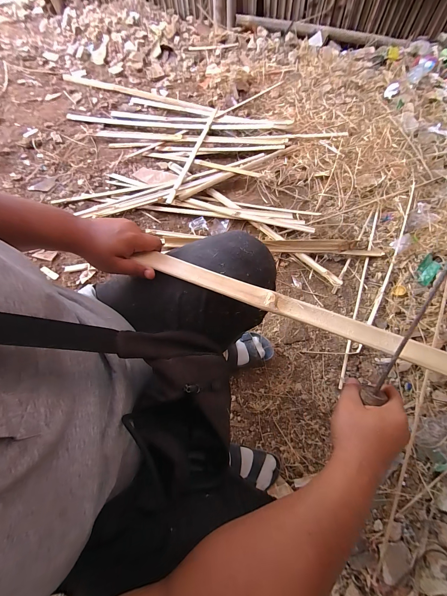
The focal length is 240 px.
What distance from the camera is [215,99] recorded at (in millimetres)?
1326

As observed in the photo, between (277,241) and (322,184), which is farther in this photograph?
(322,184)

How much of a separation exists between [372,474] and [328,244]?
0.759 metres

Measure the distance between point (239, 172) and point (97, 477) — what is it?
1.059 m

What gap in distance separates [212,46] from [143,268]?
66.07 inches

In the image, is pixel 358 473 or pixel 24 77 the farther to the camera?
pixel 24 77

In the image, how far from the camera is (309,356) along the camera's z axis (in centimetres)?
75.2

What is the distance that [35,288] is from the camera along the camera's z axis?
9.64 inches

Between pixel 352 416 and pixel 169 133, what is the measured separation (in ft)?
4.352

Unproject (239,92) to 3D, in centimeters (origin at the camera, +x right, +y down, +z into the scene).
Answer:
(9.6, -101.2, 130.3)

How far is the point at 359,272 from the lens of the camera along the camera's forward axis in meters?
0.872

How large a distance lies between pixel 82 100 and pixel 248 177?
0.957m

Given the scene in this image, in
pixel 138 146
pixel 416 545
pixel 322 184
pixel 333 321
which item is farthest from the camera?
pixel 138 146

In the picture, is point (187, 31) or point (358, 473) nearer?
point (358, 473)

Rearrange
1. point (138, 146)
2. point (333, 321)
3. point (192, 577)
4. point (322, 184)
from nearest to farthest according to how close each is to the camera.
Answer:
1. point (192, 577)
2. point (333, 321)
3. point (322, 184)
4. point (138, 146)

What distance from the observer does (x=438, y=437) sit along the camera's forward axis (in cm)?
59.8

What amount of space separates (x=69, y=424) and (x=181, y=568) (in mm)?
176

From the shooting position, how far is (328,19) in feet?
4.646

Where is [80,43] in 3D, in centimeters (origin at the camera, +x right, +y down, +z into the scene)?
(-76.1, -136.5, 151.6)

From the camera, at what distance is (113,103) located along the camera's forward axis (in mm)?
1346

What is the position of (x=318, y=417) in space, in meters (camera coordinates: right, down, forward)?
(0.289, 0.361, 0.675)

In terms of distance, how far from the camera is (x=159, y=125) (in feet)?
4.033

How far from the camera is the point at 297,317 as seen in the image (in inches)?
12.86
